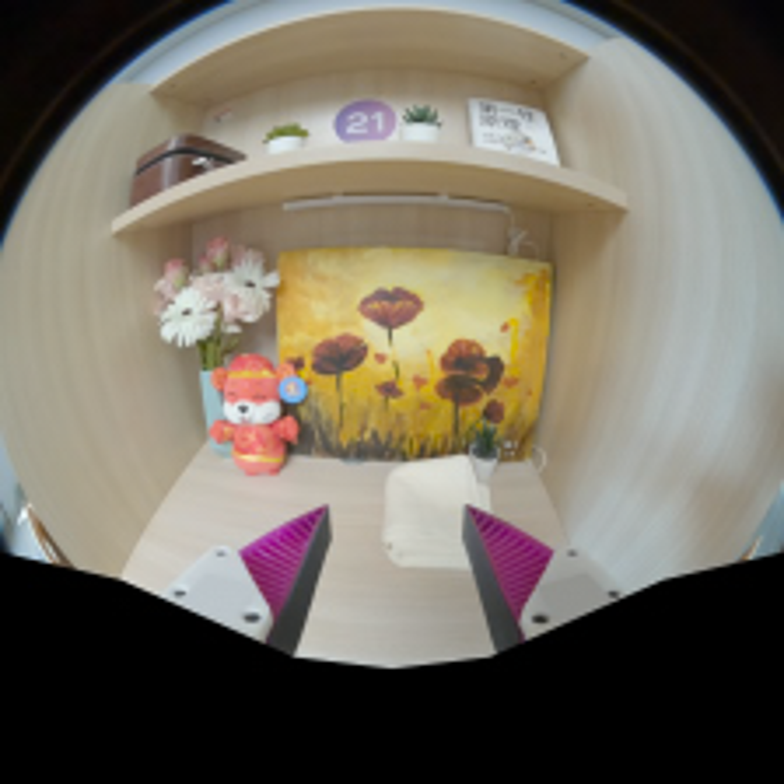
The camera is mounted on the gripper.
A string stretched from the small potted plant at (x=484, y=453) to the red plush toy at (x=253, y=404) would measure 41.4 cm.
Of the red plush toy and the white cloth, the white cloth is less tall.
